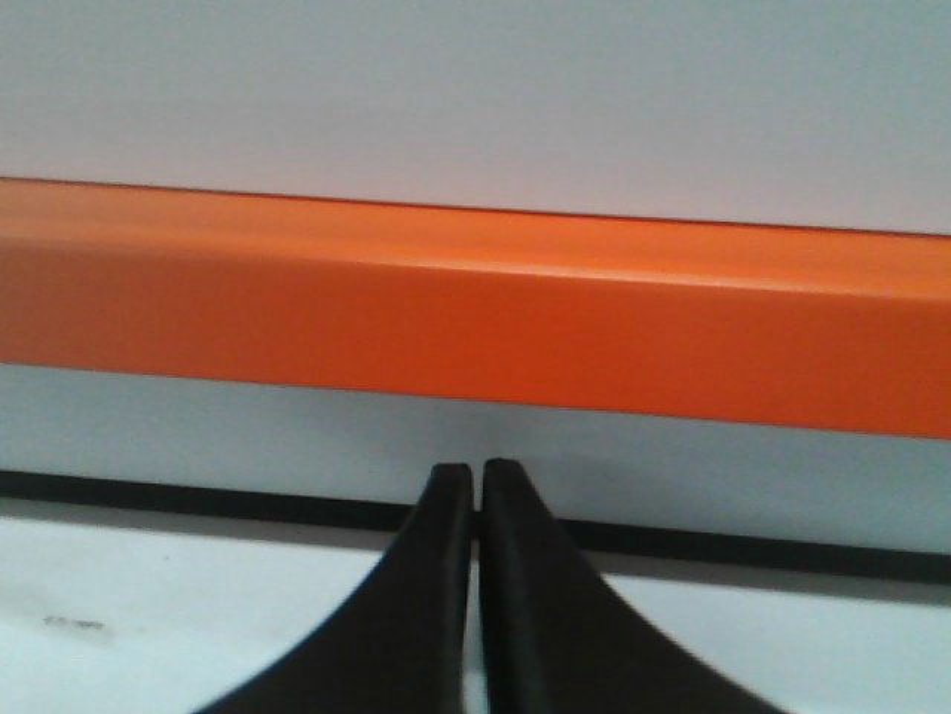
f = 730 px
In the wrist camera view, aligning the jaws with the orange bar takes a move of 34 millimeters to the right and 35 millimeters up.
